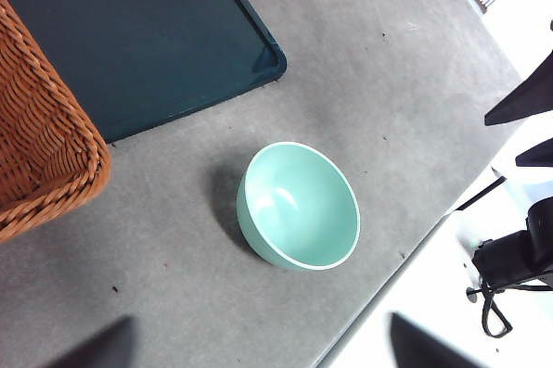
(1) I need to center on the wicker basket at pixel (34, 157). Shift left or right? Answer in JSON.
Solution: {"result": "left"}
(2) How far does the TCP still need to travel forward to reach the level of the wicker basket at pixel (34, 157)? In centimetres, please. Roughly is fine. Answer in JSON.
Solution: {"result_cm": 19}
